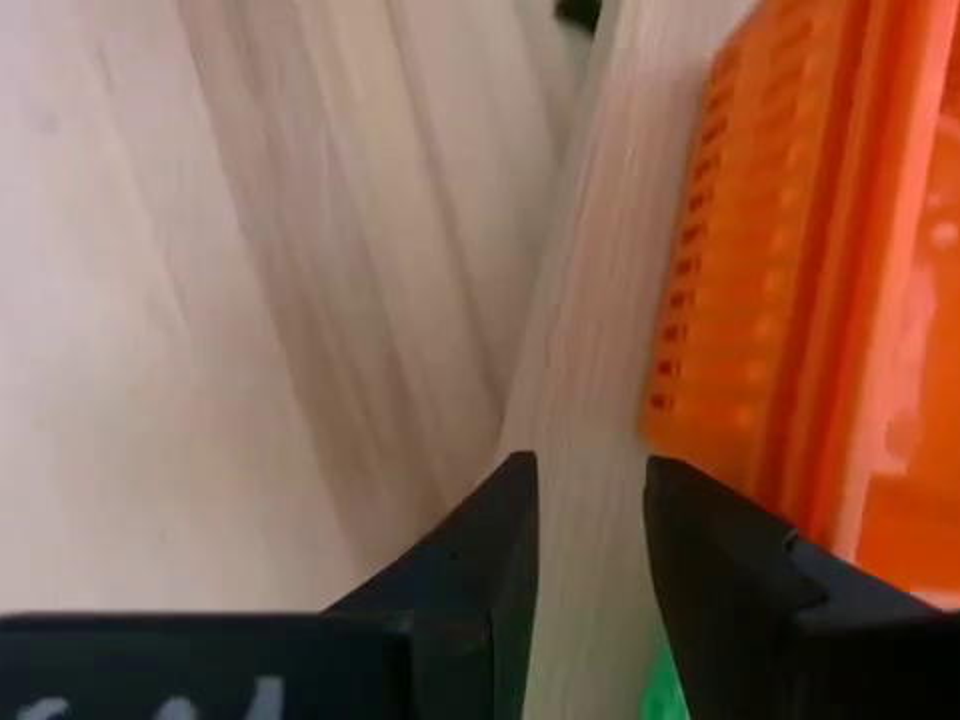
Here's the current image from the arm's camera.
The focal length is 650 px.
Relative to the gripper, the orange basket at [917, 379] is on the right.
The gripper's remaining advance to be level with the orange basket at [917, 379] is 6.4cm.
